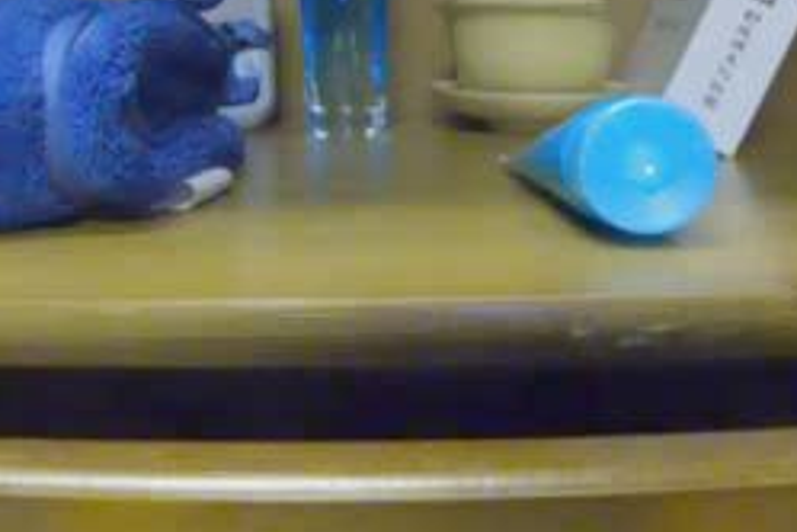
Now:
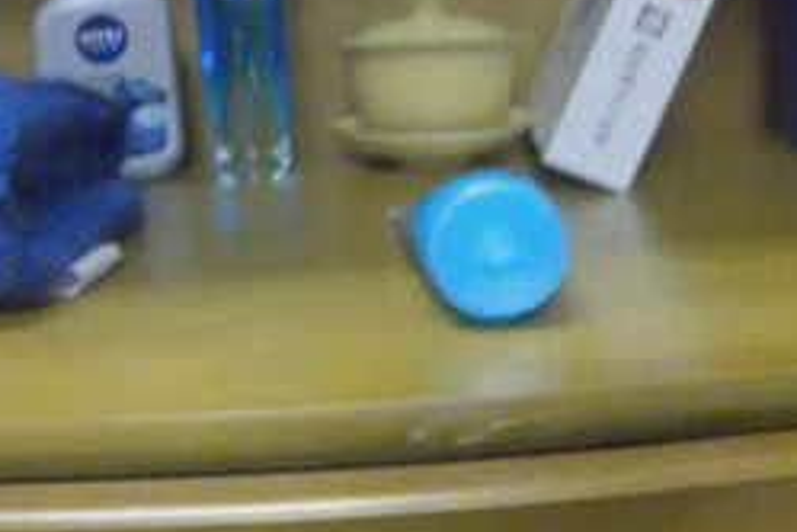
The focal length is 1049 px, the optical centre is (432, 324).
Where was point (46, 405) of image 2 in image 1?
[164, 291]
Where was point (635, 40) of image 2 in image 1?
[747, 6]
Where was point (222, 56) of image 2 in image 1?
[322, 10]
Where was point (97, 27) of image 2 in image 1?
out of view
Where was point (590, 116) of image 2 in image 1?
[700, 78]
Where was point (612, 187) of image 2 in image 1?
[721, 149]
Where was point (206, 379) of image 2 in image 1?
[338, 276]
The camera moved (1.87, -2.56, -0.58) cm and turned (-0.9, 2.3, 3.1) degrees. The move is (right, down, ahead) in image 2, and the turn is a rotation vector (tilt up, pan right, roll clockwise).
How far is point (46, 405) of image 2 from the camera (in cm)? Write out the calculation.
In image 1: (164, 291)
Lens distortion: too large to triangulate
Depth: about 19.8 cm
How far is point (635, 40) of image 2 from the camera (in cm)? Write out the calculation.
In image 1: (747, 6)
Lens distortion: too large to triangulate
Depth: about 35.1 cm
